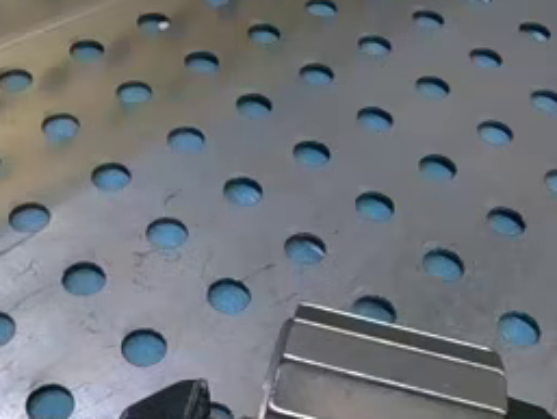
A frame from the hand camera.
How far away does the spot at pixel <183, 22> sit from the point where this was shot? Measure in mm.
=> 169 mm
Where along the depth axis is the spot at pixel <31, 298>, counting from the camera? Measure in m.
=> 0.12 m
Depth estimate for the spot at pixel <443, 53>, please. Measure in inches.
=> 7 in
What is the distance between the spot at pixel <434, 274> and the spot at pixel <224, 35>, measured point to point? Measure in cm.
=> 7 cm
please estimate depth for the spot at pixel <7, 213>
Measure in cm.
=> 13 cm
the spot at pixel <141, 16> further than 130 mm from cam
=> yes
